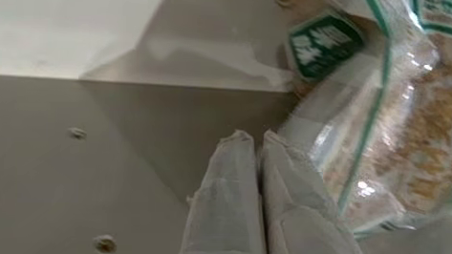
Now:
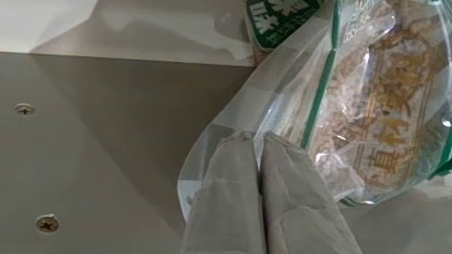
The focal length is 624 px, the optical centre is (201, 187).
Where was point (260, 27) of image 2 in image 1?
[302, 58]
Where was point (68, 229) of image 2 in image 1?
[124, 251]
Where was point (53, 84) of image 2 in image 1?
[100, 109]
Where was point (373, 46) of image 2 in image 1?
[415, 80]
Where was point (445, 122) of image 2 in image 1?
out of view
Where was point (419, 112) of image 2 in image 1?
out of view
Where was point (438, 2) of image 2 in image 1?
out of view
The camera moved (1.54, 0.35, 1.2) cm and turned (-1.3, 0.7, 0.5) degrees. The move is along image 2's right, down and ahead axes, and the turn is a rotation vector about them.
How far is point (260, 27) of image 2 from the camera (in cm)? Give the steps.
Same point in image 1: (302, 58)
Lens distortion: small
Without the rotation = (302, 58) rotated by (1.3, -0.7, -0.5) degrees = (293, 43)
Parallax in x = 293 - 260 = 33 px
Pixels from centre = 293 - 201 = 92 px
Depth = (focal length * move right - pixels from centre * move ahead) / parallax = (624 * 1.54 - 92 * 1.2) / 33 = (960.96 - 110.4) / 33 = 850.56 / 33 = 25.8 cm
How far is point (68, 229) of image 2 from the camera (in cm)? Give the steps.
Same point in image 1: (124, 251)
Lens distortion: small
Without the rotation = (124, 251) rotated by (1.3, -0.7, -0.5) degrees = (117, 238)
Parallax in x = 117 - 68 = 49 px
Pixels from centre = 117 - 201 = -84 px
Depth = (focal length * move right - pixels from centre * move ahead) / parallax = (624 * 1.54 - (-84) * 1.2) / 49 = (960.96 - (-100.8)) / 49 = 1061.76 / 49 = 21.7 cm
